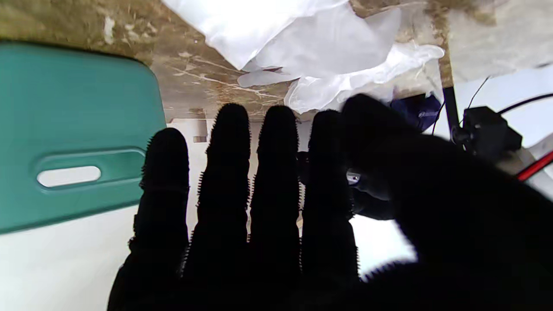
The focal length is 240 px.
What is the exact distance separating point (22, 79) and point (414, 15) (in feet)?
1.128

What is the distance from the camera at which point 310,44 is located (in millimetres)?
249

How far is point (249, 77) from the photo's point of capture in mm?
329

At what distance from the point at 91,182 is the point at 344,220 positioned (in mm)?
200

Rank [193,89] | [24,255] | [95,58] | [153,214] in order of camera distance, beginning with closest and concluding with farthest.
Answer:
[153,214] → [95,58] → [193,89] → [24,255]

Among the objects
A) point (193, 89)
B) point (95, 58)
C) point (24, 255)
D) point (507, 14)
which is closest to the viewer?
point (95, 58)

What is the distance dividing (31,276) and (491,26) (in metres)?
0.815

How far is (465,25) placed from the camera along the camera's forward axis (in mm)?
259

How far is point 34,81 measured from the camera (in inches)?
7.09

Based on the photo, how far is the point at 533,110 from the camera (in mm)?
817

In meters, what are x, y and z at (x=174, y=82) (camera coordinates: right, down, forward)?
(-0.132, -0.101, 0.331)

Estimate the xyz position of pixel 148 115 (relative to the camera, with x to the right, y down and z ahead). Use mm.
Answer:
(-122, -40, 240)

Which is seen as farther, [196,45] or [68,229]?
[68,229]

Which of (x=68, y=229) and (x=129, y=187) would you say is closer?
(x=129, y=187)

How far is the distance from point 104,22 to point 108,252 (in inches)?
20.43

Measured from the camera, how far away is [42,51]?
0.187m

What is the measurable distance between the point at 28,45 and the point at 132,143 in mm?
107

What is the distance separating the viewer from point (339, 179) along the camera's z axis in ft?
0.325

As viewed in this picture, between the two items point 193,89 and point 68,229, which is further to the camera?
point 68,229

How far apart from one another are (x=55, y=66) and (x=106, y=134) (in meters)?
0.065

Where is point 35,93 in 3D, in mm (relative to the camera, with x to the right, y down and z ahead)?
(-180, -47, 179)

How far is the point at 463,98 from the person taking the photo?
0.859 meters

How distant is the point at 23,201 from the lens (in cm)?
16.5
